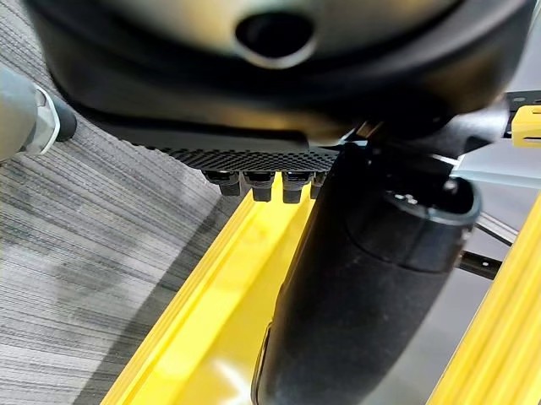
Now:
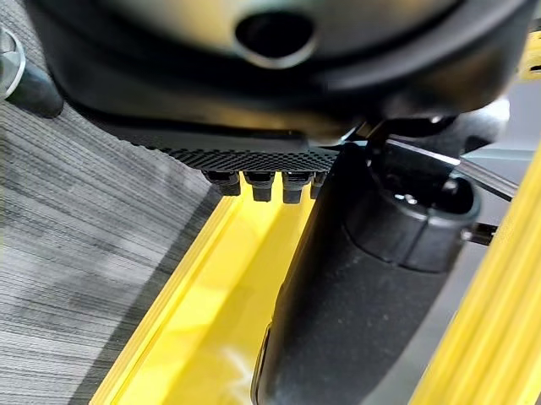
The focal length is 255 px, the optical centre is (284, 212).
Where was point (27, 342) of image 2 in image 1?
[29, 355]
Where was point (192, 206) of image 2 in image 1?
[195, 224]
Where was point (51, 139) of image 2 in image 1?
[61, 161]
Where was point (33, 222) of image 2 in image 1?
[41, 240]
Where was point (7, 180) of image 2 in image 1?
[17, 200]
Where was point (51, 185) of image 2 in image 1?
[59, 205]
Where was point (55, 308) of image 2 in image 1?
[57, 322]
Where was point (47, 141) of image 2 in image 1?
[58, 163]
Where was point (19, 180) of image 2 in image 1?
[29, 201]
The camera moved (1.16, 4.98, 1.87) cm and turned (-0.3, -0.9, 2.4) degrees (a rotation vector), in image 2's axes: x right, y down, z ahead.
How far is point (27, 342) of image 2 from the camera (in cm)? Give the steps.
Same point in image 1: (29, 355)
Lens distortion: too large to triangulate
Depth by eye ~ 47.8 cm
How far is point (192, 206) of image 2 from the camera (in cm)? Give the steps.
Same point in image 1: (195, 224)
Lens distortion: small
Without the rotation = (195, 224) rotated by (0.3, 0.9, -2.4) degrees = (200, 226)
Parallax in y = 226 - 206 = 20 px
Pixels from centre = 226 - 212 = 14 px
Depth = (focal length * move down - pixels from centre * move ahead) / parallax = (255 * 4.98 - 14 * 1.87) / 20 = (1269.9 - 26.18) / 20 = 1243.72 / 20 = 62.2 cm
